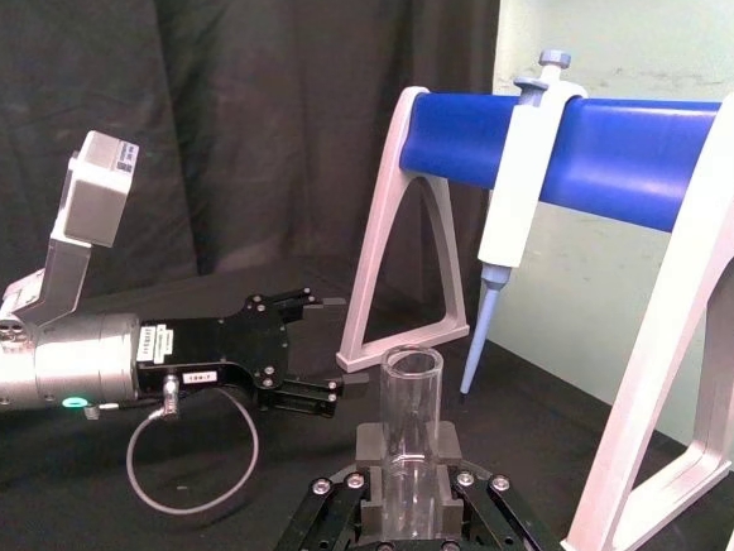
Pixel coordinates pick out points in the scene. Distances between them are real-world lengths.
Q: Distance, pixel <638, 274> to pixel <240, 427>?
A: Around 0.598 m, point to point.
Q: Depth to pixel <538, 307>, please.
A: Looks like 0.886 m.
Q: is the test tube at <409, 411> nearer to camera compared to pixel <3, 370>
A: yes
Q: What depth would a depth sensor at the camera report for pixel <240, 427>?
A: Its depth is about 0.434 m.
